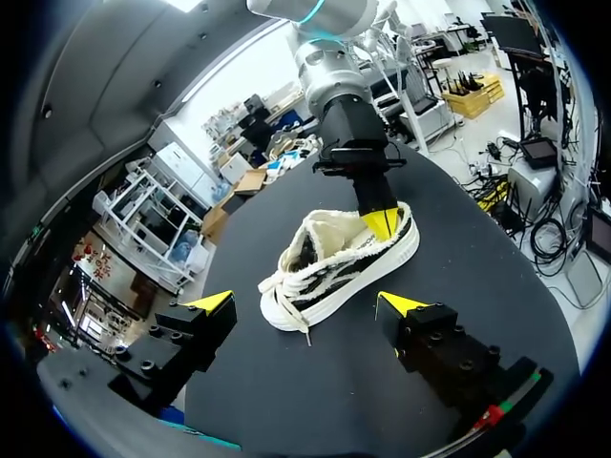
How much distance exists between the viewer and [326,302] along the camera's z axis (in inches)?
9.89

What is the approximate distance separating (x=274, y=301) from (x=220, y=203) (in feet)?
6.100

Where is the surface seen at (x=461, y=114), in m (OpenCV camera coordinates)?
(1.572, -1.113, 1.380)

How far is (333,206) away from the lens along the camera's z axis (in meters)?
0.420

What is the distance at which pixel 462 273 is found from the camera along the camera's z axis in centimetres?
18.1

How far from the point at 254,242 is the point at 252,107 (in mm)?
4311

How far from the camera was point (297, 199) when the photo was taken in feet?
1.774

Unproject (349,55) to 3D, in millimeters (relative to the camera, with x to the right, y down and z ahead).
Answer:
(67, -264, 230)

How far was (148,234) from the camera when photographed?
2.332m

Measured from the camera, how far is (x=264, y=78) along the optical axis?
362.5cm

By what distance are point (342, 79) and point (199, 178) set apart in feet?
14.845

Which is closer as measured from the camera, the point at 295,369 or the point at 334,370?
the point at 334,370

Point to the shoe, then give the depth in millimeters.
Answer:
[334, 262], 212 millimeters

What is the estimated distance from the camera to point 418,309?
0.073 m

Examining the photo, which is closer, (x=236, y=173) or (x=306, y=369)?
(x=306, y=369)

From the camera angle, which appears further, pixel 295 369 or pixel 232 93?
pixel 232 93

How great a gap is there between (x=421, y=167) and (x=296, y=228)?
0.966ft

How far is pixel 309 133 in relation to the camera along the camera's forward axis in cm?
157.9
